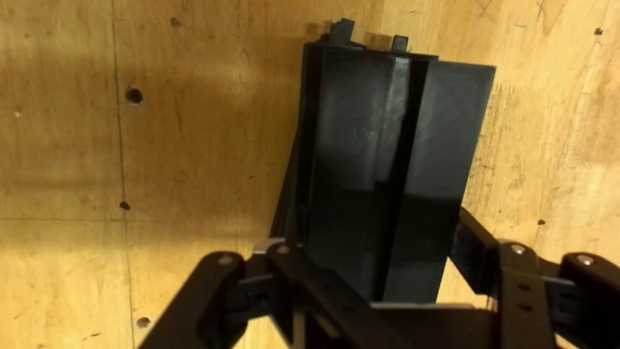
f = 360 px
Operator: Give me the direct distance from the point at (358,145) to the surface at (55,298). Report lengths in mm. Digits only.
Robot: 237
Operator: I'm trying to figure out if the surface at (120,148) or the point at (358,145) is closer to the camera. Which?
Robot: point at (358,145)
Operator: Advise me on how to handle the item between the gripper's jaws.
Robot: Hold it evenly by its two sides, and take care not to catch or snap the small tabs sticking out at its end.
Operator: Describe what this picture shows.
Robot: A black robotic gripper has its jaws around a black, ridged piece with small tabs at one end, above a worn wooden surface dotted with dark holes.
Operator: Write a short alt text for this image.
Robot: Gripper's-eye view of a black ridged part above a scuffed wooden surface.
